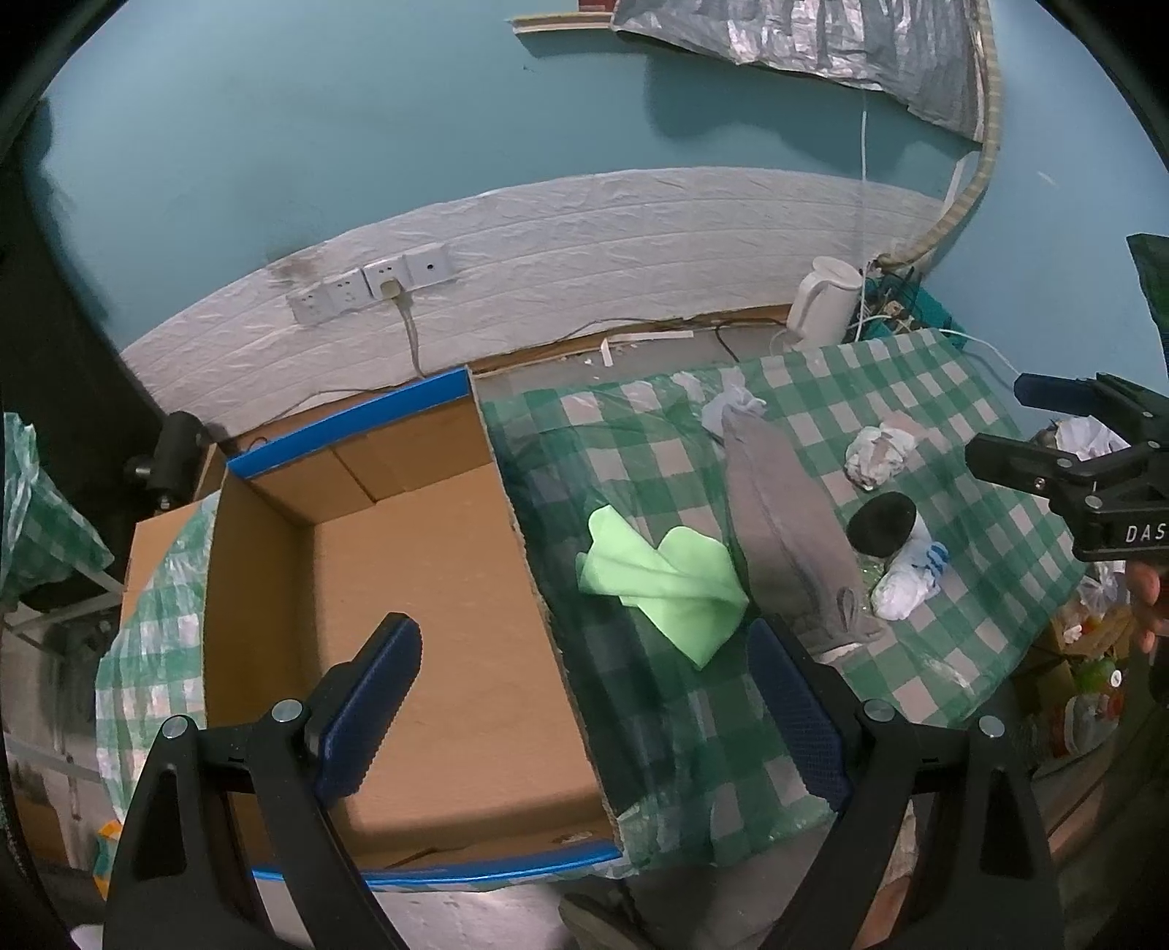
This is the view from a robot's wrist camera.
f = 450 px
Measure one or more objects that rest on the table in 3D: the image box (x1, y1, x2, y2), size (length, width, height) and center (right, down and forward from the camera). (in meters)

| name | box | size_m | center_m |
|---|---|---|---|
| light green cloth | [577, 506, 748, 669] | [0.127, 0.091, 0.023] | [0.057, 0.065, 0.307] |

